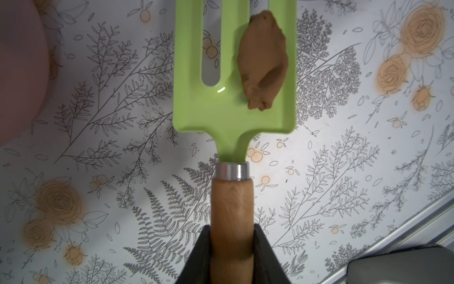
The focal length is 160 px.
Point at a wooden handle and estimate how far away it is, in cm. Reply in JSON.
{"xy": [232, 194], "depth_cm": 7.6}
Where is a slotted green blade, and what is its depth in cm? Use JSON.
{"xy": [210, 109], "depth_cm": 9.0}
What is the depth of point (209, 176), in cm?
15.6
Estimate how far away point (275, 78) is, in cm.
8.2
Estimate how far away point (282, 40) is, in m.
0.084
